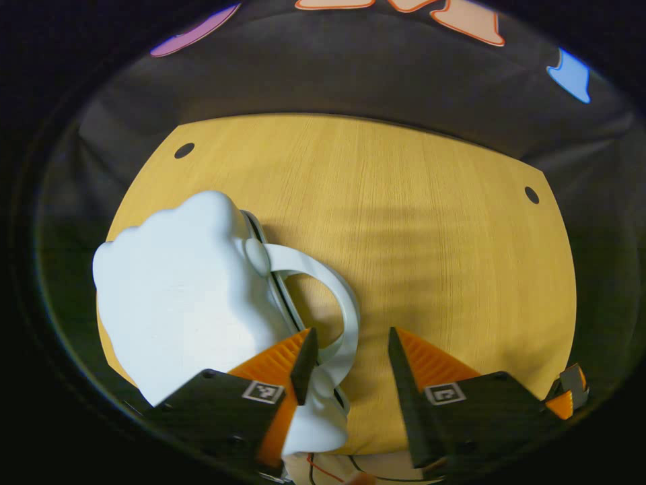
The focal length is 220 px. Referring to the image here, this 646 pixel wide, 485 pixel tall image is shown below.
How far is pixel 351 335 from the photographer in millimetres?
199

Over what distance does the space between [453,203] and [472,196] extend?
0.058 metres

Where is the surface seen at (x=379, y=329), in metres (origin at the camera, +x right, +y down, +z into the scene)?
(0.071, 0.131, 0.255)

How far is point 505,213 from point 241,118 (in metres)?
0.653

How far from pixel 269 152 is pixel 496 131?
468mm

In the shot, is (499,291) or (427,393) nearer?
(427,393)

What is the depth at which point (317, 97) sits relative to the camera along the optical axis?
34.6 centimetres

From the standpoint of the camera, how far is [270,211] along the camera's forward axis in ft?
1.065

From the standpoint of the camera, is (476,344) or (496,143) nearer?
(476,344)

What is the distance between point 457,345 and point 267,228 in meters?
0.346

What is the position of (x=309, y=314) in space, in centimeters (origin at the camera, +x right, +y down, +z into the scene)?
(-2.0, 10.7, 26.9)

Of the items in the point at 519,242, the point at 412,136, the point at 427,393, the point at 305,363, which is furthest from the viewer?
the point at 412,136

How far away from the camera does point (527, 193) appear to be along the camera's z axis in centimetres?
33.4

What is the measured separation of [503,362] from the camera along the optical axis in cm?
21.2

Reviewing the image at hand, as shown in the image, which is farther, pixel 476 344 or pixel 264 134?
pixel 264 134

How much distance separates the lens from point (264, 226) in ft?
1.028

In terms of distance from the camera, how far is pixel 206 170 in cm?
36.4

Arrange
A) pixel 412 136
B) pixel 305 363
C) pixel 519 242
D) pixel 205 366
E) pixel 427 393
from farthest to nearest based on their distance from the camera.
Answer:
pixel 412 136 → pixel 519 242 → pixel 205 366 → pixel 305 363 → pixel 427 393

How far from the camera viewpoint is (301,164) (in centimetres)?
36.0

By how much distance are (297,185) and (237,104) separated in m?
0.312

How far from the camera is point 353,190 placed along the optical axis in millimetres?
336

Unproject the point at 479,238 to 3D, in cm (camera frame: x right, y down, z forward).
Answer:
(26.7, -0.9, 30.0)

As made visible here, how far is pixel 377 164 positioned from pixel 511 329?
42.1 centimetres
